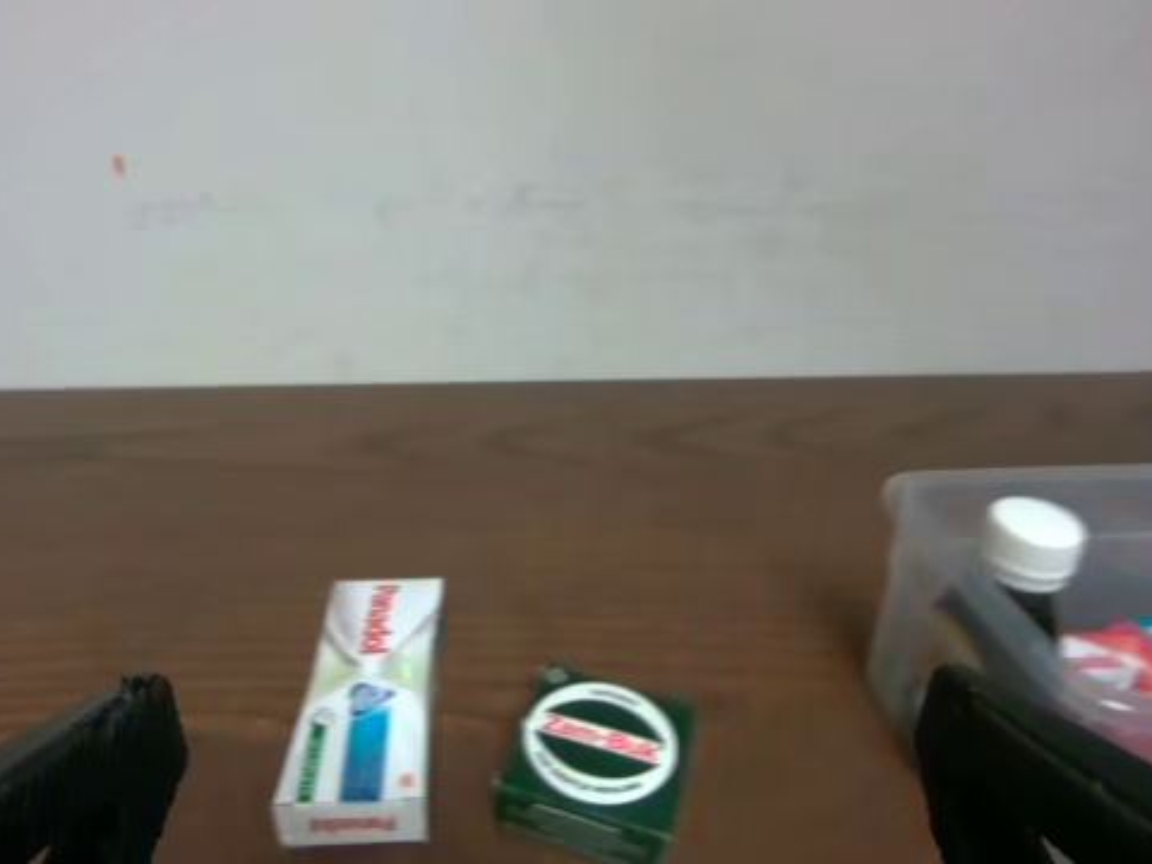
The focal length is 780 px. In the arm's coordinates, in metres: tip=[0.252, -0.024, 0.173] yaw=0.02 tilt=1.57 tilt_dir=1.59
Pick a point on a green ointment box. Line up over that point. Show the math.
Green ointment box: pixel (586, 788)
Going straight down, the gripper lands: below the image
Gap right in the image: about 0.029 m
Gap up in the image: about 0.115 m
Image right, in the arm's axes = (cos(yaw), sin(yaw)) = (cos(0.02), sin(0.02)) = (1.000, 0.020)
Image up, in the arm's axes = (-sin(yaw), cos(yaw)) = (-0.020, 1.000)
Move = gap right * image right + gap up * image up = 0.029 * (1.000, 0.020) + 0.115 * (-0.020, 1.000) = (0.027, 0.116) m
Goal = tip + move = (0.252, -0.024) + (0.027, 0.116) = (0.279, 0.092) m
Length of the move = sqrt(0.027^2 + 0.116^2) = 0.119 m
Lined up to begin with (within 0.02 m)? 0.119 >= 0.02, so no
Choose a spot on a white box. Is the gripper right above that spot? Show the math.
White box: pixel (351, 793)
Going straight down, the gripper lands: below the image
Gap right in the image: about -0.050 m
Gap up in the image: about 0.108 m
Image right, in the arm's axes = (cos(yaw), sin(yaw)) = (cos(0.02), sin(0.02)) = (1.000, 0.020)
Image up, in the arm's axes = (-sin(yaw), cos(yaw)) = (-0.020, 1.000)
Move = gap right * image right + gap up * image up = -0.050 * (1.000, 0.020) + 0.108 * (-0.020, 1.000) = (-0.052, 0.107) m
Goal = tip + move = (0.252, -0.024) + (-0.052, 0.107) = (0.200, 0.083) m
Length of the move = sqrt((-0.052)^2 + 0.107^2) = 0.119 m
Lined up (within 0.02 m)? 0.119 >= 0.02, so no
